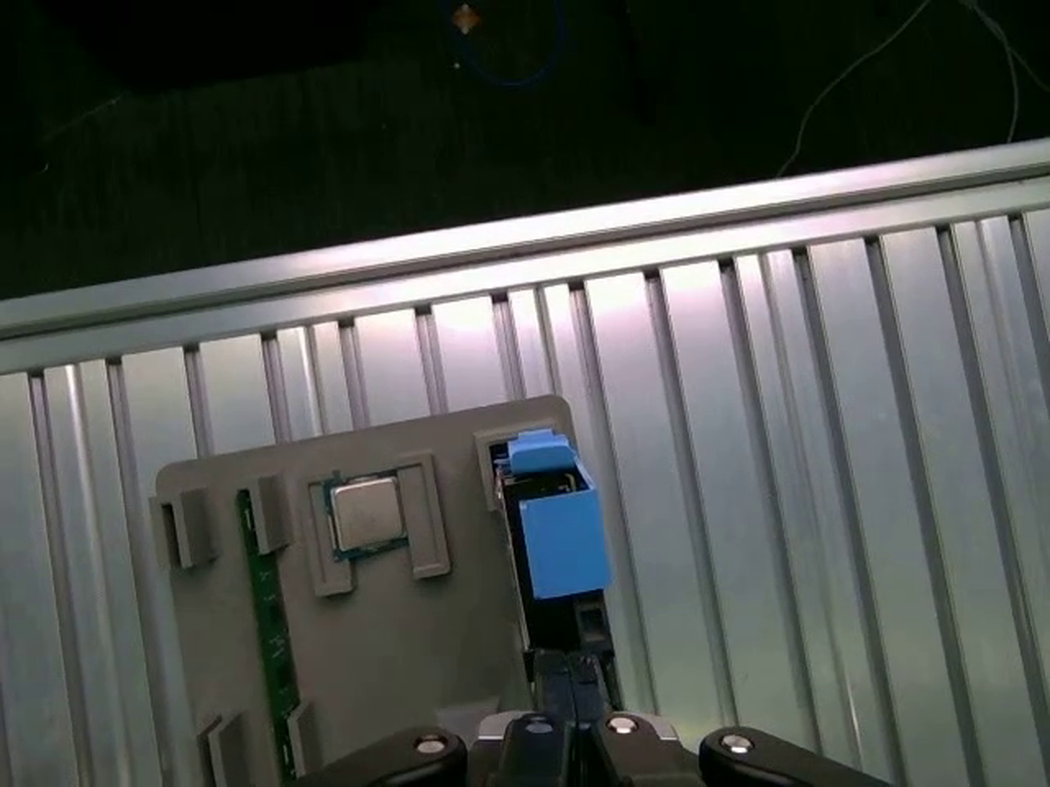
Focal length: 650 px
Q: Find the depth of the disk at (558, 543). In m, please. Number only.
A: 0.168
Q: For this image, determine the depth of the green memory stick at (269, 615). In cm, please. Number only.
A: 29.4
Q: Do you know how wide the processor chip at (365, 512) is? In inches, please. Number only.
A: 1.2
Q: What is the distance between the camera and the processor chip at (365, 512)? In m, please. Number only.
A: 0.304
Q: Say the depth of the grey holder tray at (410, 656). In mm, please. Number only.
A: 311
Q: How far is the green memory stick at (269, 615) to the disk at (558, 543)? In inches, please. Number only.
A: 7.4
